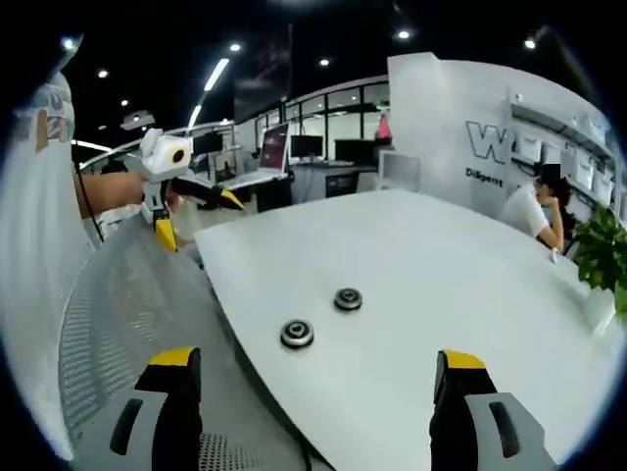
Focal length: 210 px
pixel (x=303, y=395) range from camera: 0.18 m
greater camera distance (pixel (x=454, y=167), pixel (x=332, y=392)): Pixel (x=454, y=167)
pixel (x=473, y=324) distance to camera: 0.25 m
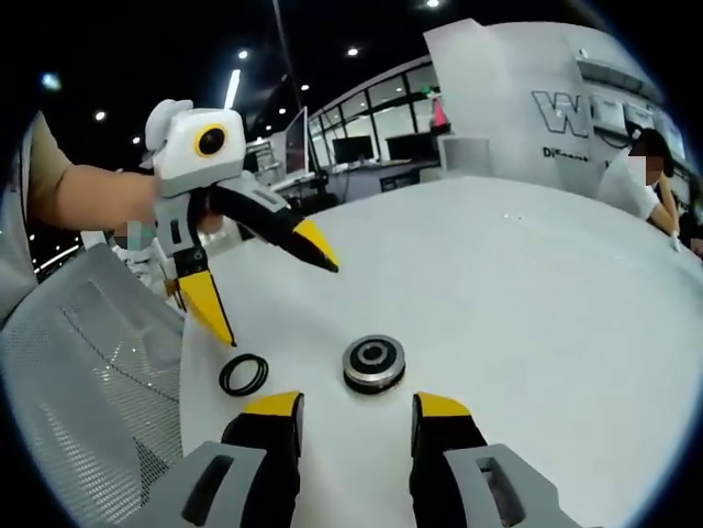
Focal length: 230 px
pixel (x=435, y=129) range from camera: 1.92 m
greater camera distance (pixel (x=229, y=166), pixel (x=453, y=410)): Pixel (x=229, y=166)
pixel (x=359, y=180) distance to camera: 2.01 m
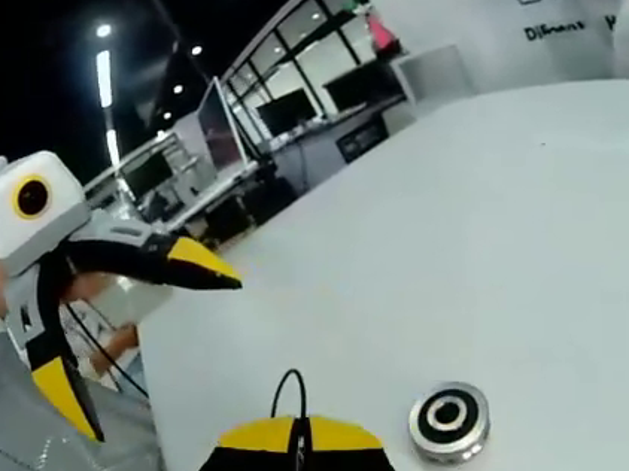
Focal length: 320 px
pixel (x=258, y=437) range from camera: 0.08 m
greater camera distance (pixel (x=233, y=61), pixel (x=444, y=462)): Pixel (x=233, y=61)
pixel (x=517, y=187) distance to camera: 0.31 m
